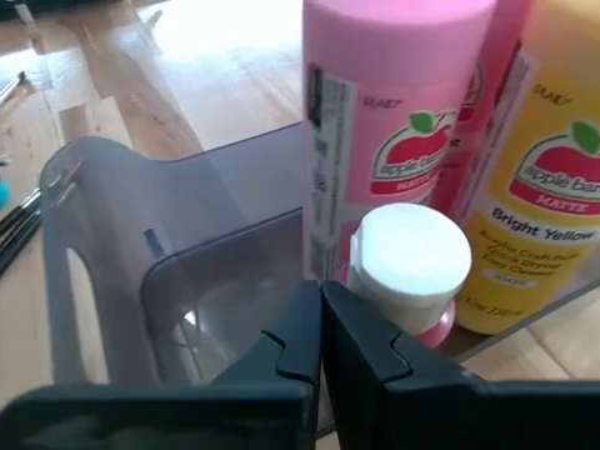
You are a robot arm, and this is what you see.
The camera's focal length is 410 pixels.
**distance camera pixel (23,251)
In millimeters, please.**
~219mm.

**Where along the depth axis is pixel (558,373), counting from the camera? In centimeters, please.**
~17.8cm.

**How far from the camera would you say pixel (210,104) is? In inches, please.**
~12.2in.

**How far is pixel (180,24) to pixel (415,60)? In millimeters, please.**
~376mm.

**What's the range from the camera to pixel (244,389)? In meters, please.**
~0.034m.

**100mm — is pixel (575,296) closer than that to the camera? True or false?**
False.

